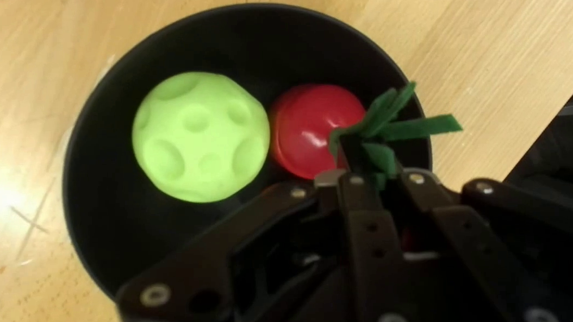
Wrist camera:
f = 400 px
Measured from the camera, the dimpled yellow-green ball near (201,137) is 0.17m away.
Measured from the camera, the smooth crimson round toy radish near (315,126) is 0.20m away.
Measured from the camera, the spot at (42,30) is 0.21m away.
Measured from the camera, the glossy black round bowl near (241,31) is 0.18m away.
